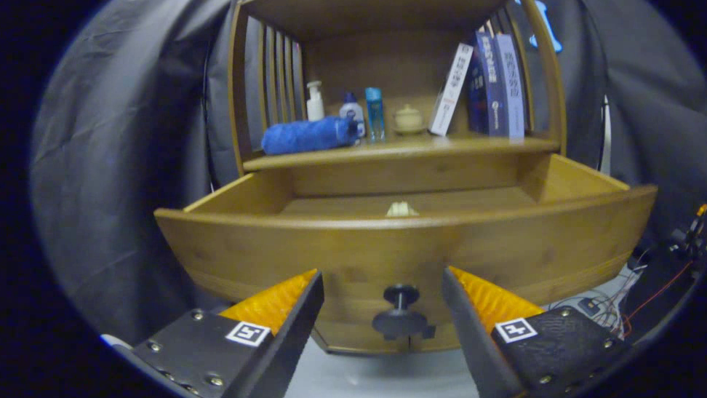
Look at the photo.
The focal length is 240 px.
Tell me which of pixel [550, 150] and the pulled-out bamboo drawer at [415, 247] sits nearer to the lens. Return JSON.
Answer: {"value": "pulled-out bamboo drawer at [415, 247]"}
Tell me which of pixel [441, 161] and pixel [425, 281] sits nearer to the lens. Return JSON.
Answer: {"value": "pixel [425, 281]"}
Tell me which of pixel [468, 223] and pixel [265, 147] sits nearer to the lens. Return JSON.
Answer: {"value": "pixel [468, 223]"}
